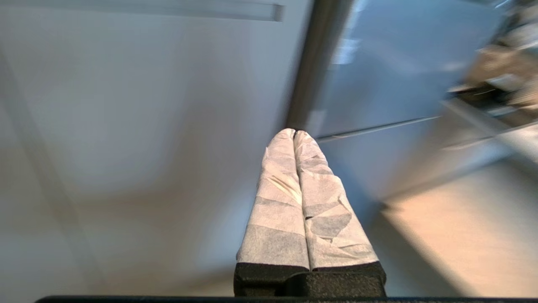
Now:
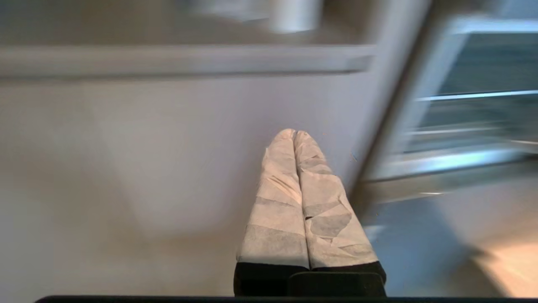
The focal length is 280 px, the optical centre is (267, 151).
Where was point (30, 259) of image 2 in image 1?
out of view
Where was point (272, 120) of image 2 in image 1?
[209, 62]
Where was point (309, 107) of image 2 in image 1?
[241, 52]
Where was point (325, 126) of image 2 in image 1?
[255, 73]
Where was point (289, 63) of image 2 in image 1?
[221, 4]
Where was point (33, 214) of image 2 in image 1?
out of view
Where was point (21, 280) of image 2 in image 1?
out of view
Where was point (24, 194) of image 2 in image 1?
out of view
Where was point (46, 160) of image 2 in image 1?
out of view
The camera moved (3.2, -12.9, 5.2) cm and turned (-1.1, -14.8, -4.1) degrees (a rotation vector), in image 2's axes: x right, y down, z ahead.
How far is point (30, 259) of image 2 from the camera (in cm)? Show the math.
Same point in image 1: out of view, so can't triangulate
Depth by eye: about 57.5 cm
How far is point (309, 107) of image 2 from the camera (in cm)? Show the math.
Same point in image 1: (241, 52)
Lens distortion: small
Without the rotation = (241, 52) rotated by (1.1, 14.8, 4.1) degrees = (321, 46)
Parallax in y = 46 - 107 = -61 px
Pixels from centre = 46 - 151 = -105 px
Depth = (focal length * move down - pixels from centre * move ahead) / parallax = (280 * (-12.9) - (-105) * 5.2) / (-61) = (-3612 - (-546)) / (-61) = -3066 / (-61) = 50.3 cm
